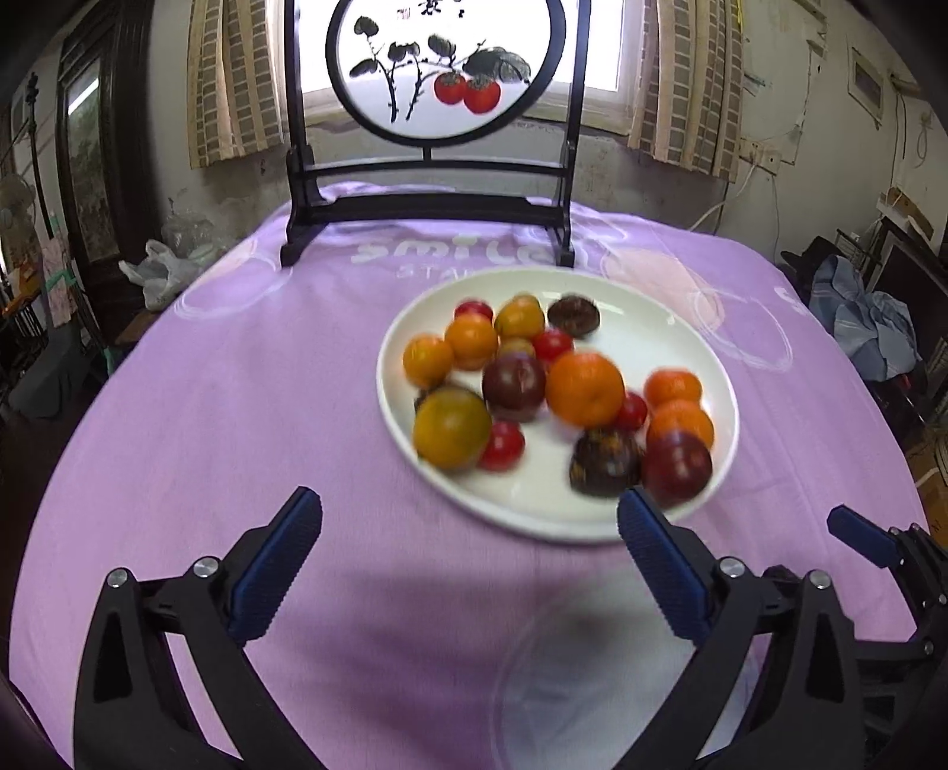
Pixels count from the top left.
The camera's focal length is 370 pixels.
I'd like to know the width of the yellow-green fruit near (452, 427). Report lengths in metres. 0.037 m
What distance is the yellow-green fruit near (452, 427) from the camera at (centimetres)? 16.8 cm
